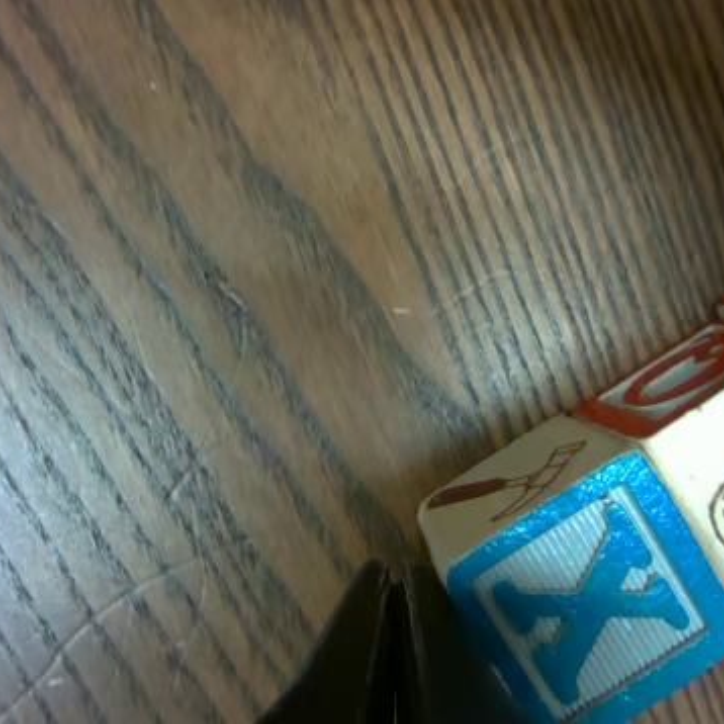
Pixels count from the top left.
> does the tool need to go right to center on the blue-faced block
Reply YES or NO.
YES
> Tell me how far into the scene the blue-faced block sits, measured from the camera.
8.2 cm
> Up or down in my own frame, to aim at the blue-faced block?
up
